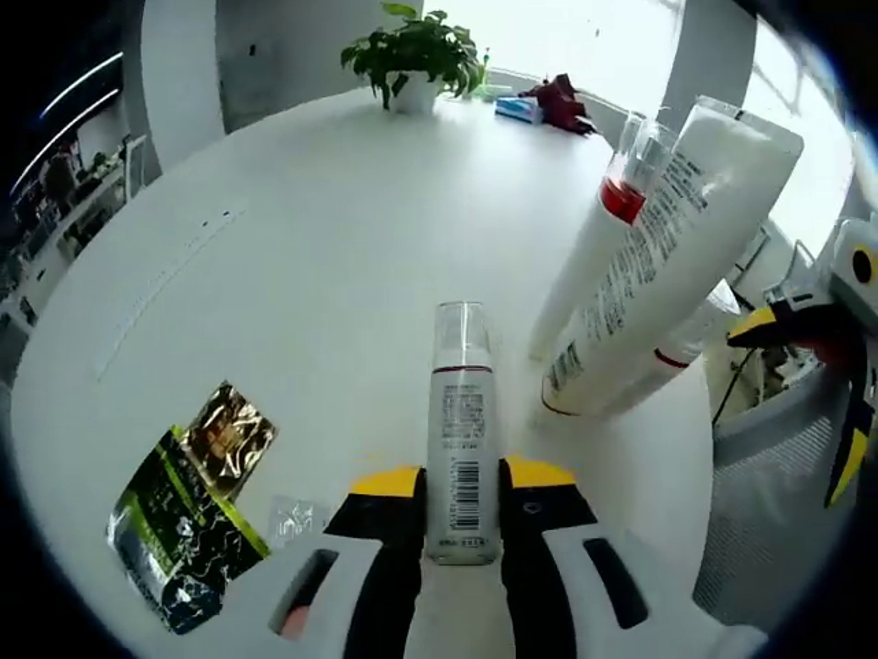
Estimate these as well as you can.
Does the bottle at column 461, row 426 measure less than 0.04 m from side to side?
Yes.
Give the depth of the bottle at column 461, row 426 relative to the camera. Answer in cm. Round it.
11 cm, roughly.
